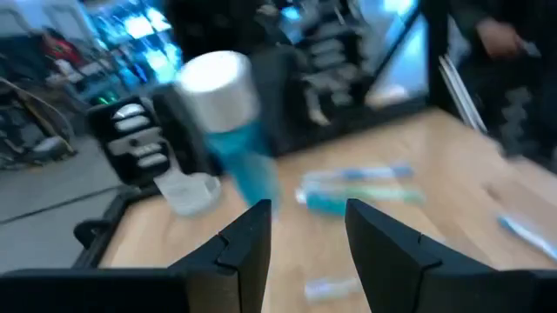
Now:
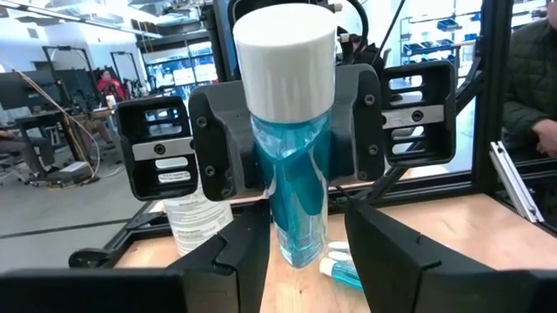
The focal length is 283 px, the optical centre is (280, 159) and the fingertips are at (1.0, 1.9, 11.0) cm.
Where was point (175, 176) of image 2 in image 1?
[152, 159]
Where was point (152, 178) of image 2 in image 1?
[134, 166]
